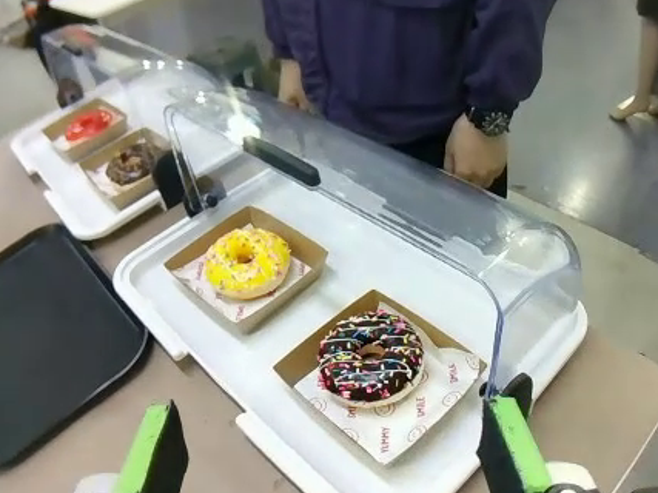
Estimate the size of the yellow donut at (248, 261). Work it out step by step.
Real size ≈ 9.2 cm
Edges: (205, 272), (288, 254)
Apparent size = √((288 − 205)² + (272 − 254)²) = 85 px
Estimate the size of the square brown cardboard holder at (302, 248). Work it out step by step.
Real size ≈ 13.4 cm
Edges: (200, 304), (292, 228)
Apparent size = √((292 − 200)² + (304 − 228)²) = 119 px
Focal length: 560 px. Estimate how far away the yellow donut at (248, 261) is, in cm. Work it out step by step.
Distance from the camera = focal length × real size / apparent size = 560 × 9.2 / 85 = 60.6 cm
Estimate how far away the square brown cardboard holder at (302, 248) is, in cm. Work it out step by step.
Distance from the camera = focal length × real size / apparent size = 560 × 13.4 / 119 = 63.1 cm
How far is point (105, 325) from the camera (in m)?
0.581
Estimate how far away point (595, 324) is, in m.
1.569
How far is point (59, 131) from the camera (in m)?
0.929
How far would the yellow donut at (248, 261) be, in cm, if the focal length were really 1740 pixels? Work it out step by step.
Distance from the camera = focal length × real size / apparent size = 1740 × 9.2 / 85 = 188.3 cm
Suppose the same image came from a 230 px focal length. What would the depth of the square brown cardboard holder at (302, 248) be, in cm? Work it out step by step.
Distance from the camera = focal length × real size / apparent size = 230 × 13.4 / 119 = 25.9 cm
